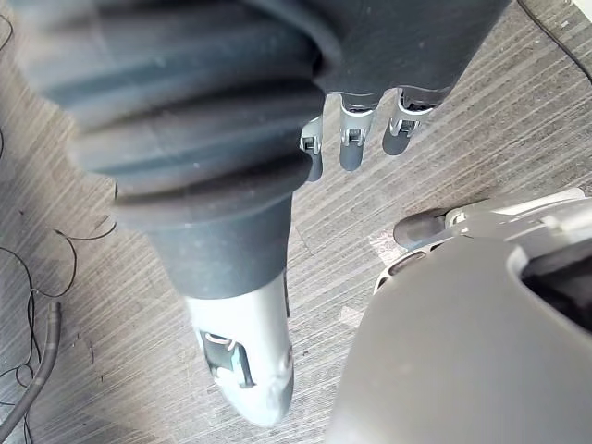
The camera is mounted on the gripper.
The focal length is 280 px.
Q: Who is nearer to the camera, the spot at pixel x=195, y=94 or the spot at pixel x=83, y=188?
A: The spot at pixel x=195, y=94.
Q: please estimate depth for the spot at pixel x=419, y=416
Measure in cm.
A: 7.8 cm.
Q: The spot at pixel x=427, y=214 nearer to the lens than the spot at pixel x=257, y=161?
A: Nope.
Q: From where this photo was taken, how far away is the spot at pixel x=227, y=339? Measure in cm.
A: 6.7 cm.
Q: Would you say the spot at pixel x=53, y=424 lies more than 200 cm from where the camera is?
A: Nope.
